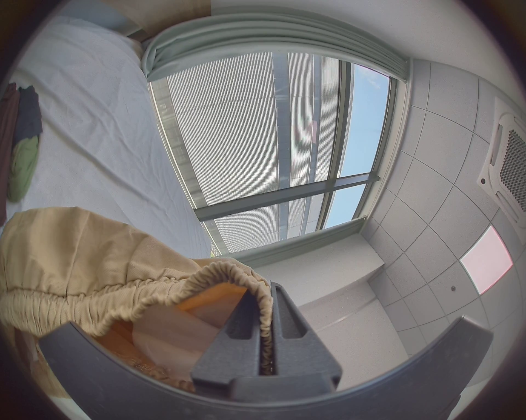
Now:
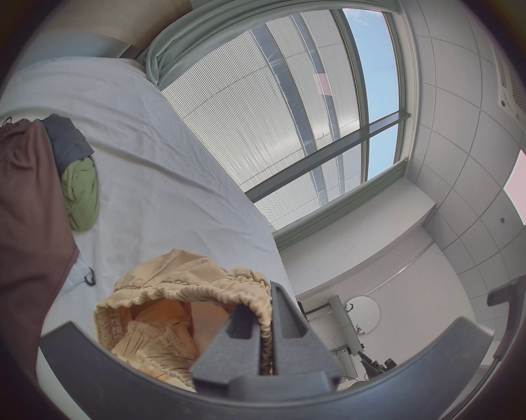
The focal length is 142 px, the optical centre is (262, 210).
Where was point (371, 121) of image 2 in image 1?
[339, 176]
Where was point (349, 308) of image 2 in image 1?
hidden
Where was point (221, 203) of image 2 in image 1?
[154, 214]
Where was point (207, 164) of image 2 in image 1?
[159, 169]
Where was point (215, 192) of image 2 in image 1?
[152, 201]
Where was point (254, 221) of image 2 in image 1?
[190, 241]
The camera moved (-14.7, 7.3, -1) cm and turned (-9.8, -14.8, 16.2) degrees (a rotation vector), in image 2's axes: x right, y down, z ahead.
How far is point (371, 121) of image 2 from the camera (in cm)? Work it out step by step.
Match in image 1: (339, 176)
Lens distortion: too large to triangulate
Depth by eye ≈ 134.7 cm
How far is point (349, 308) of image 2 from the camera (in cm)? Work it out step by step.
Match in image 1: hidden, so can't triangulate
Depth by eye ≈ 196.0 cm
